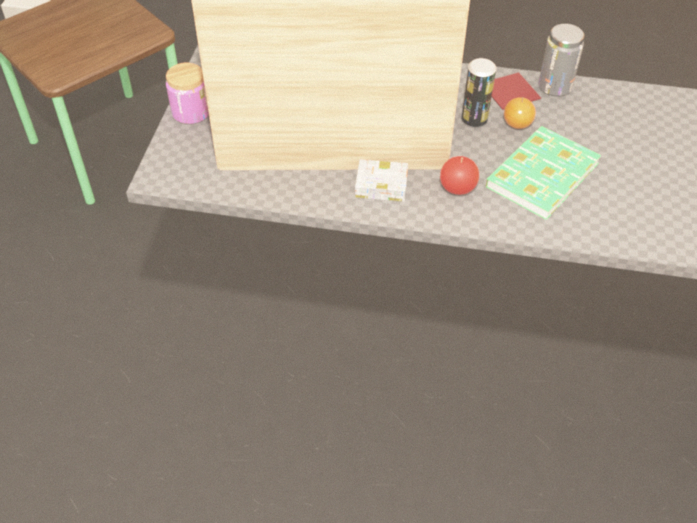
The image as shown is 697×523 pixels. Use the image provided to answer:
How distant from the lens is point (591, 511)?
2103 mm

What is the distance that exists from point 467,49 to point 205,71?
204.3 cm

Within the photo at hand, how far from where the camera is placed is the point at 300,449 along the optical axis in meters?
2.208

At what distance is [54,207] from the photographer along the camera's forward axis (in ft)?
9.046

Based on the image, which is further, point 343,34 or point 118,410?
point 118,410

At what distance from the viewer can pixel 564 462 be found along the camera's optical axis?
218.8 centimetres

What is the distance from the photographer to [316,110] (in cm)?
152.6

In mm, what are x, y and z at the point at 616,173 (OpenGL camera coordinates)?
(509, 168, -1633)

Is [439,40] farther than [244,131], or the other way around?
[244,131]

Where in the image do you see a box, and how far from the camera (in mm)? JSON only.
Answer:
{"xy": [381, 180], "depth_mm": 1577}

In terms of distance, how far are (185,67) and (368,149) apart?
402 millimetres

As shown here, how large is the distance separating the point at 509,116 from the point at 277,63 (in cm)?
49.8

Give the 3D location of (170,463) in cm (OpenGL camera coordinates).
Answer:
(-45.1, -51.2, -218.1)

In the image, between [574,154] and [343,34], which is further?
[574,154]

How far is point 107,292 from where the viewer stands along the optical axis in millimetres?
2535

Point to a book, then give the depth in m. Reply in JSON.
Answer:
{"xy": [543, 172], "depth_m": 1.604}

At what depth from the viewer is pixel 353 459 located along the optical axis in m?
2.190

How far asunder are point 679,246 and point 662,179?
170 mm

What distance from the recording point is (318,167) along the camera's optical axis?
1632mm
